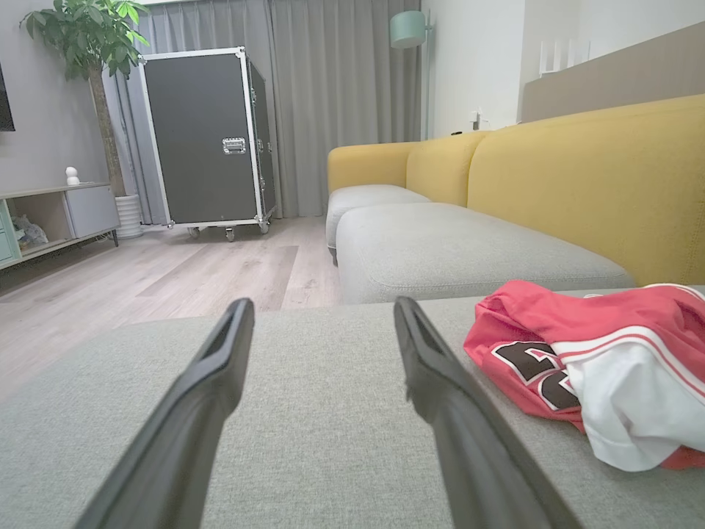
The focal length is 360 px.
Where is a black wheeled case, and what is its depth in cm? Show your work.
Pixel: (203, 139)
Endpoints: (199, 51), (219, 227)
Span in the image = sqrt((219 - 199)**2 + (227 - 51)**2) = 177 px
True span ~ 119.0 cm
Distance = focal length * true span / span in the image = 360 * 119.0 / 177 = 242.0 cm
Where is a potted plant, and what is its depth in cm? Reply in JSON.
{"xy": [87, 29], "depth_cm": 253.7}
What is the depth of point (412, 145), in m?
2.859
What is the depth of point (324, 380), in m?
0.327
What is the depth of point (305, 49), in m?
3.419
